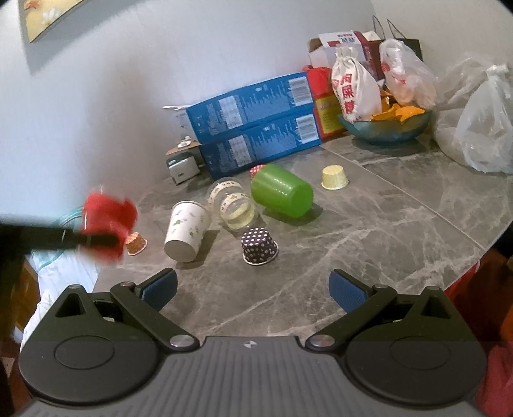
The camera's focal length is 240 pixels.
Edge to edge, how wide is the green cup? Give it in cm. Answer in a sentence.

The true width of the green cup is 6.2 cm.

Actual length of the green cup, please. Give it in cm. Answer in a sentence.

The overall length of the green cup works out to 10.0 cm.

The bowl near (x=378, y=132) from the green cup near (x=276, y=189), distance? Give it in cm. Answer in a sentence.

The bowl near (x=378, y=132) and the green cup near (x=276, y=189) sit about 27.7 cm from each other.

